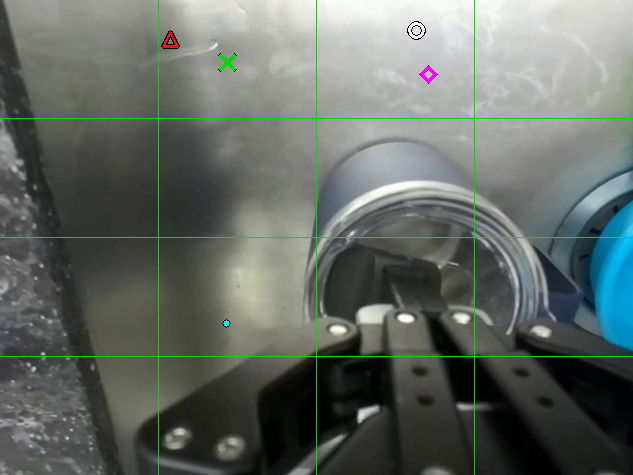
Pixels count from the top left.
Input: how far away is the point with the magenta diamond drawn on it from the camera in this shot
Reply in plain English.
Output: 25.3 cm from the camera.
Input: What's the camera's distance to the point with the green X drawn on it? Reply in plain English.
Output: I'd say 26.1 cm.
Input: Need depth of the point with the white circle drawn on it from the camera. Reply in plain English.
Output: Somewhere near 24.5 cm.
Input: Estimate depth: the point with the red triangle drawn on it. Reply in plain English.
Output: Depth: 26.0 cm.
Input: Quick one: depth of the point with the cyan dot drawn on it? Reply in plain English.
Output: The camera is 32.4 cm from the point with the cyan dot drawn on it.
